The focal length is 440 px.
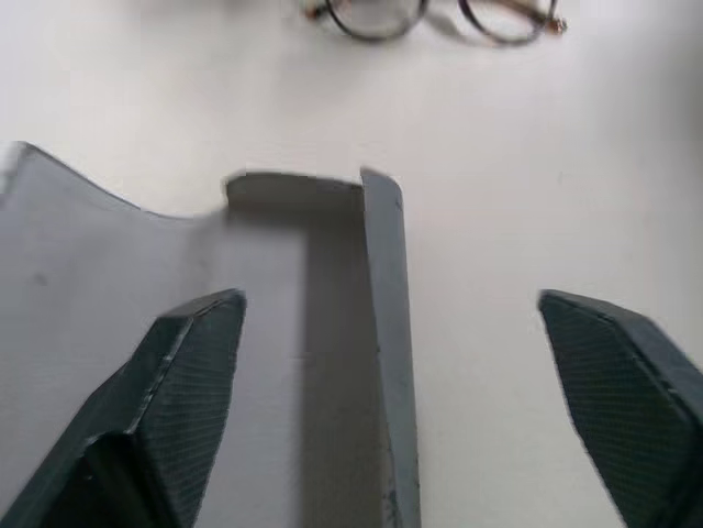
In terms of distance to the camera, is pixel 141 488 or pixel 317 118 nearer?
pixel 141 488

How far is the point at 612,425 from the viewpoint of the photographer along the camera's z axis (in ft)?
0.240

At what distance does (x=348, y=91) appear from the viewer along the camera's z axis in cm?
20.2

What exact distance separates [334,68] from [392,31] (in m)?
0.042

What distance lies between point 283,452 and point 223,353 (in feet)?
0.183

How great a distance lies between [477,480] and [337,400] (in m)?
0.046

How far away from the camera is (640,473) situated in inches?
2.60

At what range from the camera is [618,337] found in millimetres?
71

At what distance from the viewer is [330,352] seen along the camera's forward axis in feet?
0.468

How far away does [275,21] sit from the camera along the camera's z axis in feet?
0.730

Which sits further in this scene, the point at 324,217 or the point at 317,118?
the point at 317,118

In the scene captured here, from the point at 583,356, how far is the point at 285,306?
0.314ft

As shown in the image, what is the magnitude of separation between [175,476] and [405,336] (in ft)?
0.233

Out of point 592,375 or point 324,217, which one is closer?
point 592,375

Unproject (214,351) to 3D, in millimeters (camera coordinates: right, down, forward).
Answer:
(-26, 16, 82)

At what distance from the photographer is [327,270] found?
0.513 ft

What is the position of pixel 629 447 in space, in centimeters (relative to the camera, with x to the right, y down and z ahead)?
(4.5, 2.9, 6.8)

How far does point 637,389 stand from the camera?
0.066 metres

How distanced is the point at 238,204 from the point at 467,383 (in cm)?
10.6

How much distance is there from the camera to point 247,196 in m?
0.166

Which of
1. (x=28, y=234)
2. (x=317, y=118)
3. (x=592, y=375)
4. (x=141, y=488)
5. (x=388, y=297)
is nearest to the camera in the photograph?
(x=141, y=488)

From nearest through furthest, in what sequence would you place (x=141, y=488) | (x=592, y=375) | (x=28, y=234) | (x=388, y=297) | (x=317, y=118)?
(x=141, y=488), (x=592, y=375), (x=388, y=297), (x=28, y=234), (x=317, y=118)

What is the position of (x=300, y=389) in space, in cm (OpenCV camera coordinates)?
(-1.6, 3.9, 13.7)
